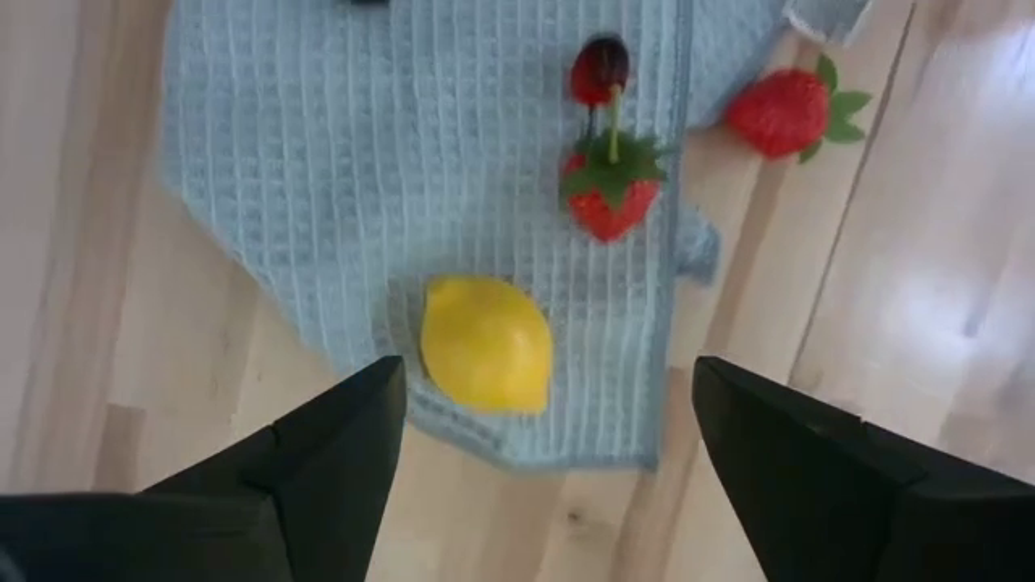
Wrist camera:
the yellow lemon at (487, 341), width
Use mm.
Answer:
44
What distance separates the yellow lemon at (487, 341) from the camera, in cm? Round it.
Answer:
17
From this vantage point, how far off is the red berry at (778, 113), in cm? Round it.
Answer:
18
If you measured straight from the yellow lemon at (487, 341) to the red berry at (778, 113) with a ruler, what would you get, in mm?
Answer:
129
